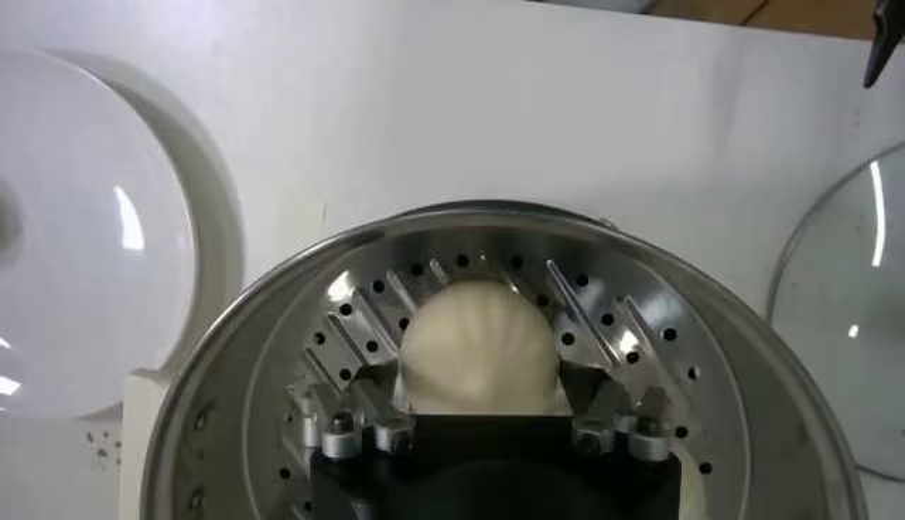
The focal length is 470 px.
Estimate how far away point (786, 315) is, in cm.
38.1
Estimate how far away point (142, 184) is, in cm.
39.4
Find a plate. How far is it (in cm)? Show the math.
Location: (99, 267)
Edges: (98, 79), (98, 409)
Apparent size = 409 - 79 = 330 px
Physical size ≈ 28.1 cm
Distance = focal length × physical size / apparent size = 470 × 28.1 / 330 = 40.0 cm
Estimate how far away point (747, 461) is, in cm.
24.7
